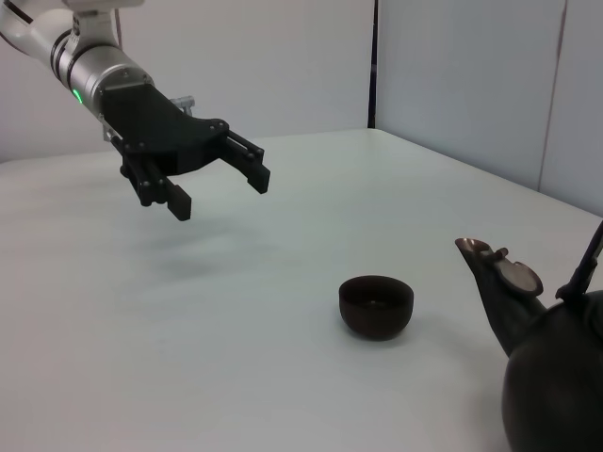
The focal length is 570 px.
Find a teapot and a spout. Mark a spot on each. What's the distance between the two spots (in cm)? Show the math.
Teapot: pixel (551, 346), depth ~ 25.8 cm
Spout: pixel (510, 287), depth ~ 30.3 cm
Offset across the image ~ 2.1 cm
Depth offset = 30.3 - 25.8 = 4.5 cm
Total distance = sqrt(offset across the image**2 + depth offset**2) = sqrt(2.1**2 + 4.5**2) = 5.0 cm
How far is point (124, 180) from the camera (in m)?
0.751
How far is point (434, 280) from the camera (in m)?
0.490
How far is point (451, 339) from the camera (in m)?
0.406
